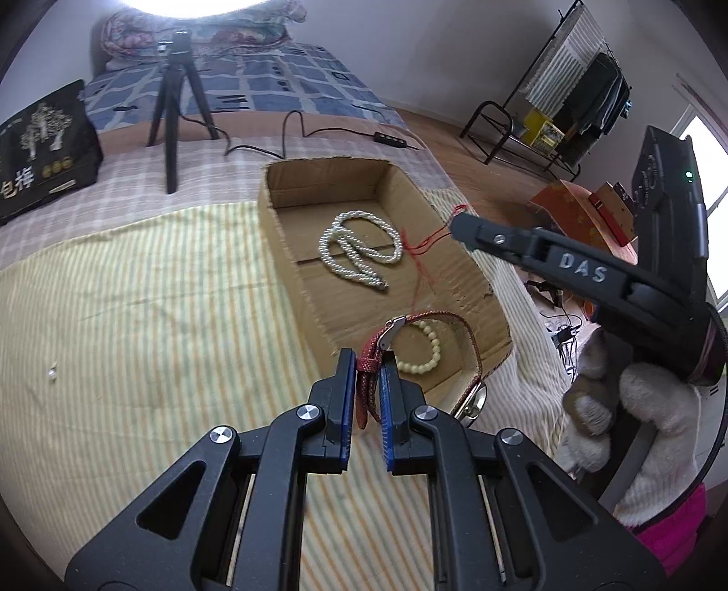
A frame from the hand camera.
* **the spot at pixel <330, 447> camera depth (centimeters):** 7.0
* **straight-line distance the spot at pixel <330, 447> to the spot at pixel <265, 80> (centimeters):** 82.3
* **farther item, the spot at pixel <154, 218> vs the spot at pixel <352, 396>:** spot at pixel <154, 218>
